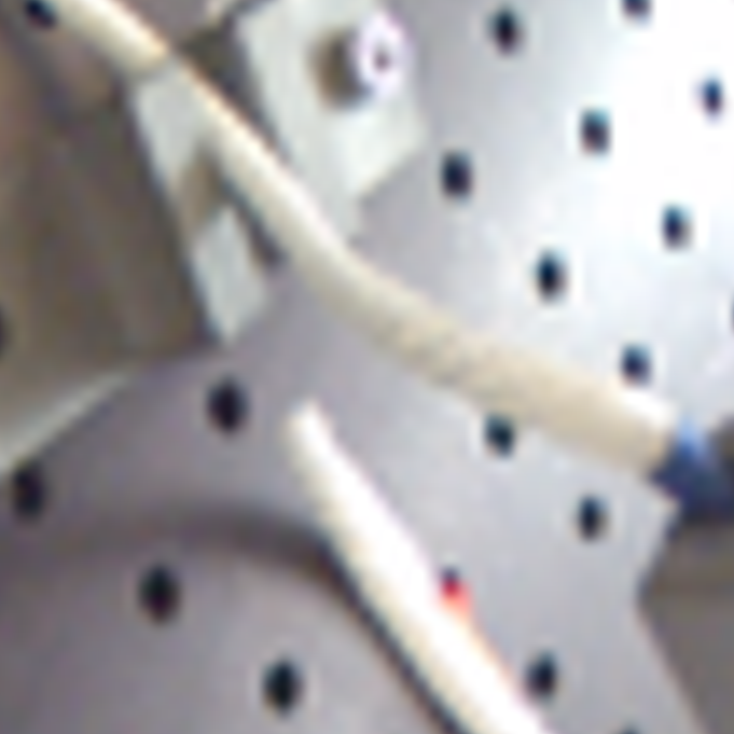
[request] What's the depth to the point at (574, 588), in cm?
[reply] Somewhere near 26.5 cm.
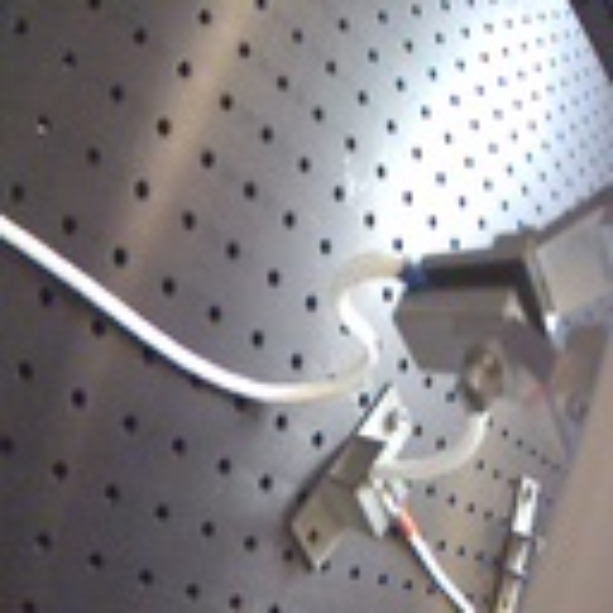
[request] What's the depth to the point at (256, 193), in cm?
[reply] Somewhere near 24.5 cm.
